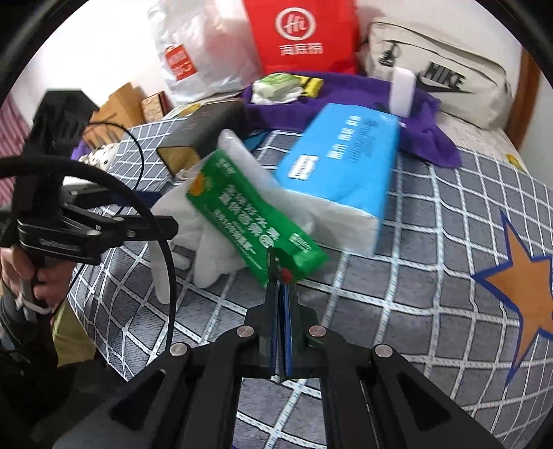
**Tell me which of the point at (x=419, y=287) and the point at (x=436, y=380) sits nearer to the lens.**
the point at (x=436, y=380)

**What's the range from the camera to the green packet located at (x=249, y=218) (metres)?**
0.157 m

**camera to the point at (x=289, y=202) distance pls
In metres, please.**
0.148 m

